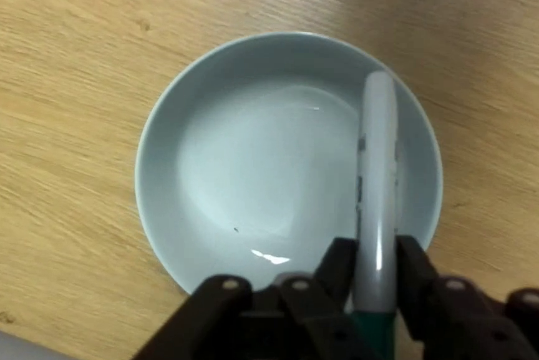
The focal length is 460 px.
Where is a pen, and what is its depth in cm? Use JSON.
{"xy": [378, 167], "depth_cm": 16.4}
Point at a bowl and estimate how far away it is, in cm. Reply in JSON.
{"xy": [261, 167], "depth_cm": 33.0}
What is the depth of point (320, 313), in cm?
11.0
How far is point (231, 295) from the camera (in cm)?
11.9
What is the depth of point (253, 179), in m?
0.333
